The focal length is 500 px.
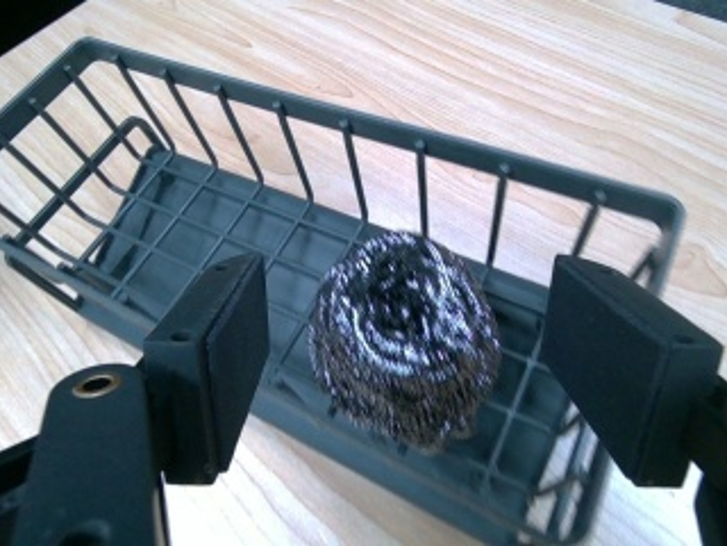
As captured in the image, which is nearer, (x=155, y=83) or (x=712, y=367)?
(x=712, y=367)

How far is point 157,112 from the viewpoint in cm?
33.3

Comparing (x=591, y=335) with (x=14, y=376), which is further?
(x=14, y=376)

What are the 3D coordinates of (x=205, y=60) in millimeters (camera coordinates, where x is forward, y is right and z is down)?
(355, -114, -153)

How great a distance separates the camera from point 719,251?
22.7 cm

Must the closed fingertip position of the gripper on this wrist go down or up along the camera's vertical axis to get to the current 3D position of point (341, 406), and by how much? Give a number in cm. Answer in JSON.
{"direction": "down", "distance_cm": 2.9}

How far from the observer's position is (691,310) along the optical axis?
215 mm

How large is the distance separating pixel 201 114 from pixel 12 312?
0.532 feet

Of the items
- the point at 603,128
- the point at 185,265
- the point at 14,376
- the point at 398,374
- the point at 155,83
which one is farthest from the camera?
the point at 155,83

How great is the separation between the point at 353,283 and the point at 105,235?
15.1 cm

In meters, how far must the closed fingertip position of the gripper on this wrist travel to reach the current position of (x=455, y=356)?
0.020

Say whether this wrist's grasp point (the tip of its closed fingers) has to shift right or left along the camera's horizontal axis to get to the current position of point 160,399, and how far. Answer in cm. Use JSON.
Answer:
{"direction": "left", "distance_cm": 3.8}

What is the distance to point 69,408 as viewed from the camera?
6.1 cm

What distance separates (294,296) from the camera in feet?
0.708

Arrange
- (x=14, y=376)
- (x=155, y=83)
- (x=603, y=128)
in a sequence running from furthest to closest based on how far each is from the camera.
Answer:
(x=155, y=83) > (x=603, y=128) > (x=14, y=376)

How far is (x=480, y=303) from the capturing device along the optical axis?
127mm

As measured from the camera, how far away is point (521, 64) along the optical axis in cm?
30.7

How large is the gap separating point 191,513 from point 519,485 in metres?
0.133

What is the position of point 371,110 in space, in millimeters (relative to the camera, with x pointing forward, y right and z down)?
(305, 5, -100)

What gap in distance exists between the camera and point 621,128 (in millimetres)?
271

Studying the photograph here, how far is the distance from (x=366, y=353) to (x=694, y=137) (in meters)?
0.241

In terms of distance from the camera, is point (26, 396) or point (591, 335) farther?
point (26, 396)

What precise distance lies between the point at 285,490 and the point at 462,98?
236 mm

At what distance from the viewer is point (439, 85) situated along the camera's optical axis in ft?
1.011

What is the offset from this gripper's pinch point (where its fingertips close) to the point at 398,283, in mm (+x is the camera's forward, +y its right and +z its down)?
(19, 0, -4)

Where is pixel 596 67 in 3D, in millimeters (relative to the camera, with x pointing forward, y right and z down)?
(296, 141, -125)

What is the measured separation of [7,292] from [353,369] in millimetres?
250
